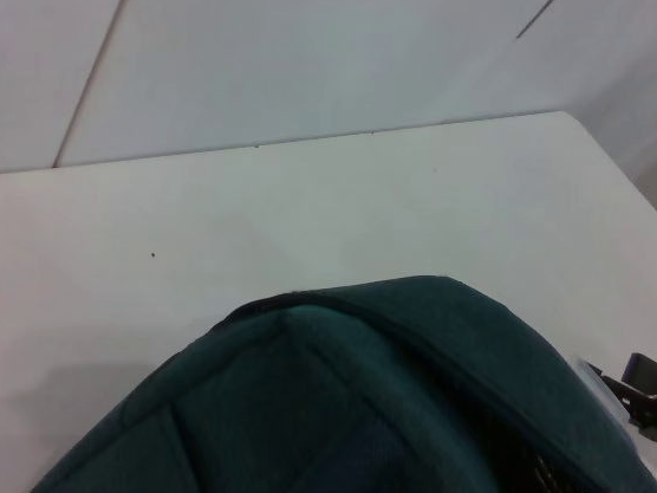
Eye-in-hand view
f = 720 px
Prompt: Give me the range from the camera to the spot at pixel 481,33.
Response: The spot at pixel 481,33 sits about 0.559 m away.

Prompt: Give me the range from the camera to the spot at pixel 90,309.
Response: The spot at pixel 90,309 sits about 0.366 m away.

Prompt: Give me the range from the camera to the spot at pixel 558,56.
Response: The spot at pixel 558,56 sits about 0.692 m away.

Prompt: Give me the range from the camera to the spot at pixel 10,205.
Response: The spot at pixel 10,205 sits about 0.377 m away.

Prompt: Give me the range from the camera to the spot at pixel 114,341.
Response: The spot at pixel 114,341 sits about 0.363 m away.

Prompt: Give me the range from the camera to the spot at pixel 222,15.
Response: The spot at pixel 222,15 sits about 0.375 m away.

